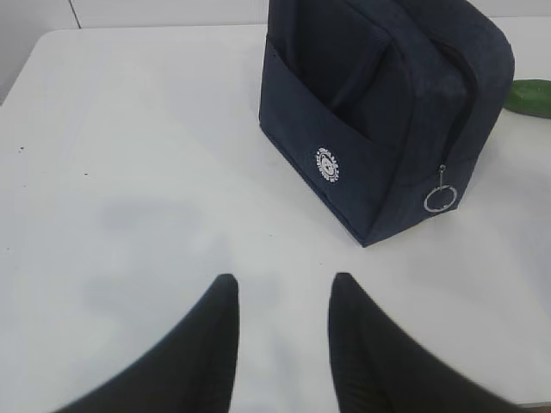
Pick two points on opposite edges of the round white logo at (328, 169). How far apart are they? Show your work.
Physical size ≈ 3.5 cm
Endpoints: (320, 148), (334, 183)
Size in the image = √((334 − 320)² + (183 − 148)²) = 38 px
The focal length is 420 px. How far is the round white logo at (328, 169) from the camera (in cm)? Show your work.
Distance from the camera = focal length × physical size / size in the image = 420 × 3.5 / 38 = 38.7 cm
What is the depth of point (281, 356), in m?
0.34
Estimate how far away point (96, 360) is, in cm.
33.4
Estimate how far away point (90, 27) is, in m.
0.65
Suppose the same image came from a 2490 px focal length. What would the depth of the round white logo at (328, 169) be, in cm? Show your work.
Distance from the camera = focal length × physical size / size in the image = 2490 × 3.5 / 38 = 229.3 cm
